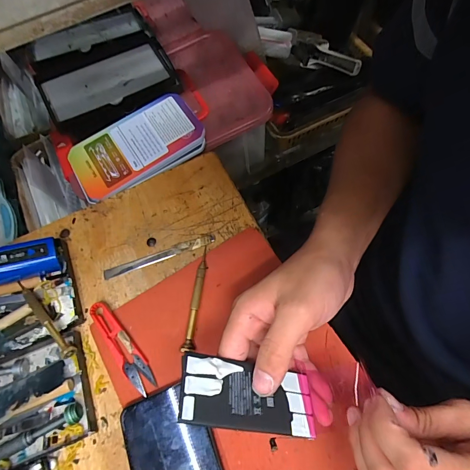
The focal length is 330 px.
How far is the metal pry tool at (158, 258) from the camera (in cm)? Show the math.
Edge pixels: (104, 276), (215, 237)
Physical size across the view ≈ 13.2 cm
Size in the image = √((215 - 104)² + (276 - 237)²) = 118 px
Depth = focal length × physical size / size in the image = 330 × 13.2 / 118 = 36.9 cm
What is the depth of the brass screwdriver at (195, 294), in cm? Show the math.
Edge pixels: (204, 246), (189, 351)
Physical size across the view ≈ 10.7 cm
Size in the image = √((204 - 189)² + (351 - 246)²) = 106 px
Depth = focal length × physical size / size in the image = 330 × 10.7 / 106 = 33.3 cm
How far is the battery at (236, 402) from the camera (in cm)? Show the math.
Edge pixels: (180, 387), (311, 402)
Physical size across the view ≈ 9.1 cm
Size in the image = √((311 - 180)² + (402 - 387)²) = 132 px
Depth = focal length × physical size / size in the image = 330 × 9.1 / 132 = 22.8 cm
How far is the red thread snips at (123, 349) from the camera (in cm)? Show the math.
Edge pixels: (95, 303), (155, 388)
Physical size across the view ≈ 10.2 cm
Size in the image = √((155 - 95)² + (388 - 303)²) = 104 px
Depth = focal length × physical size / size in the image = 330 × 10.2 / 104 = 32.4 cm
